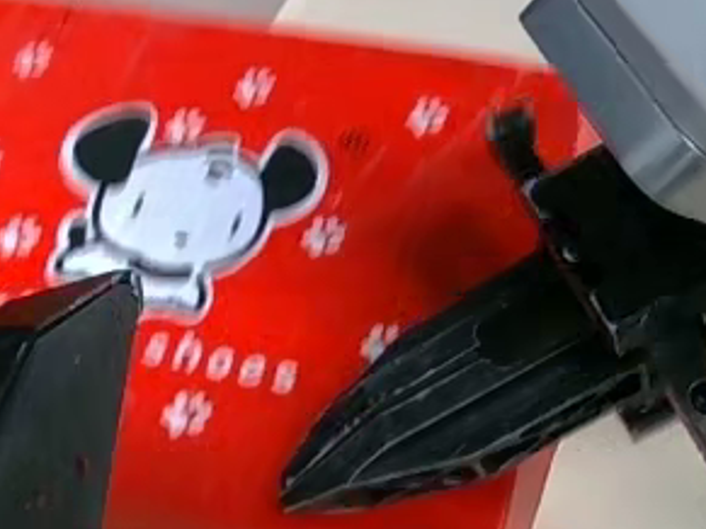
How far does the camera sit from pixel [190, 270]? 0.240 m
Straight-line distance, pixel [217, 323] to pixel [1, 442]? 0.160 m
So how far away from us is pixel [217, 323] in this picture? 0.229 m
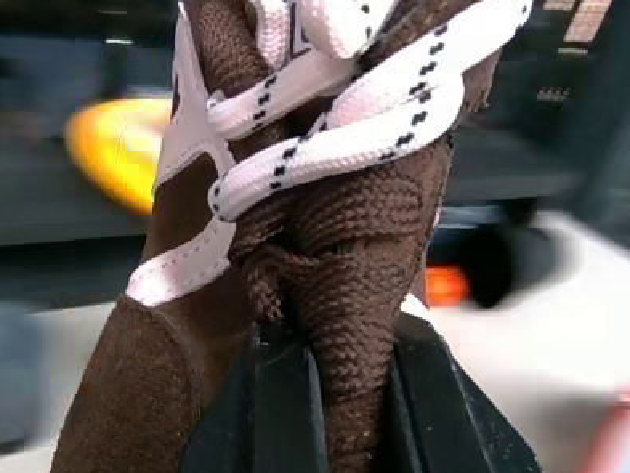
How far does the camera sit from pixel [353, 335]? 0.073 m
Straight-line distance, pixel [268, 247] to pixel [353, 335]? 0.017 m
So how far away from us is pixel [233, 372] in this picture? 0.073 m
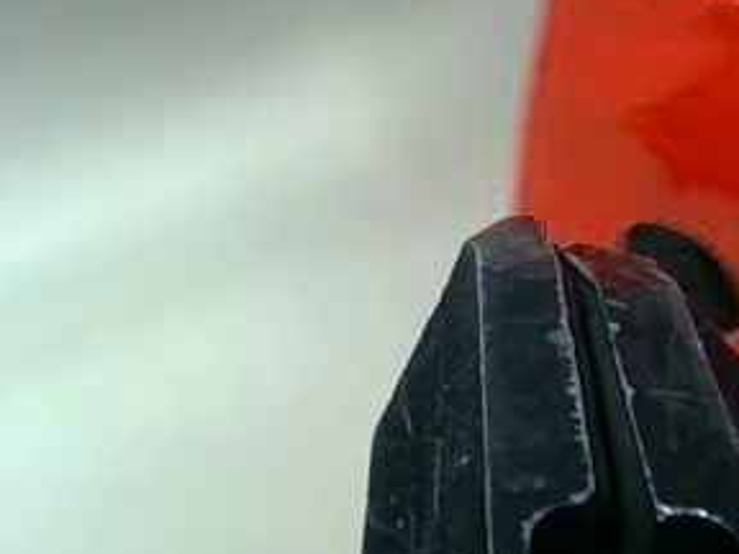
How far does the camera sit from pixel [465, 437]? 0.067 m
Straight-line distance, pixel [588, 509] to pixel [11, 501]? 0.108 m
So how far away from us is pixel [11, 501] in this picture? 0.148 m
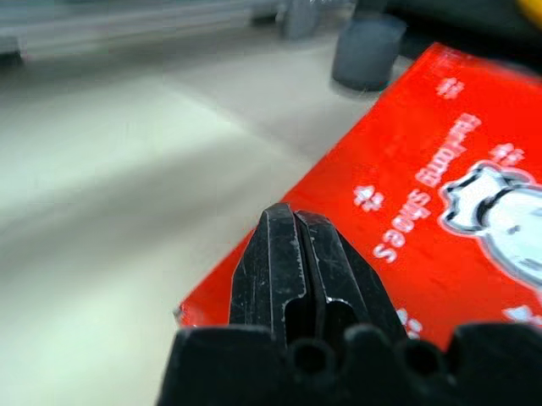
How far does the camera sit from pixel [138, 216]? 0.207 m
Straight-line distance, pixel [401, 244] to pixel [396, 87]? 0.088 m
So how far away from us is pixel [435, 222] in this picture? 0.130 m
